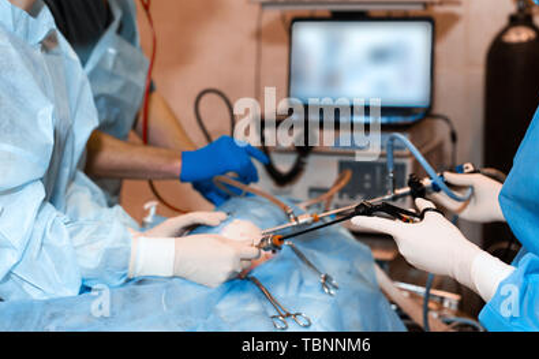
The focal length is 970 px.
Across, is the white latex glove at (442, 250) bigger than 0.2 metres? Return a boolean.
false
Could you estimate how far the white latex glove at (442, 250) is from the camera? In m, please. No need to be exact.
Its depth is about 1.5 metres.
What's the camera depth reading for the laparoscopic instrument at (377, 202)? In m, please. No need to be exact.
That's 1.6 metres.
